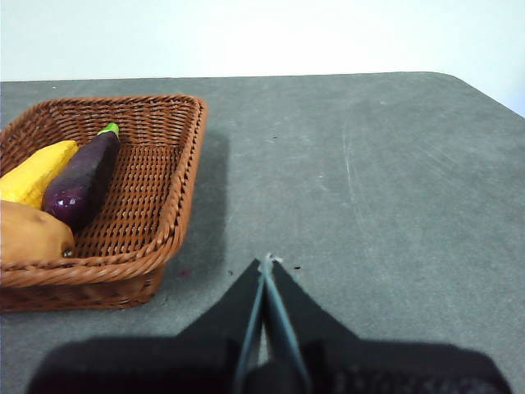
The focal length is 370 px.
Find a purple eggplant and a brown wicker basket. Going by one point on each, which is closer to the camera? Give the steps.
Purple eggplant: at (74, 196), depth ≈ 28.6 cm
Brown wicker basket: at (113, 271), depth ≈ 21.3 cm
Comparison: 21.3 < 28.6
Closer to the camera: brown wicker basket
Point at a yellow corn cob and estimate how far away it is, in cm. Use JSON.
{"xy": [25, 184], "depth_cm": 28.9}
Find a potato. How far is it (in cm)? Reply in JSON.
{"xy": [34, 235], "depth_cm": 23.5}
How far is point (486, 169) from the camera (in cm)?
42.1
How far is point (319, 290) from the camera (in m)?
0.28
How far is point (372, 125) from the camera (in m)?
0.52
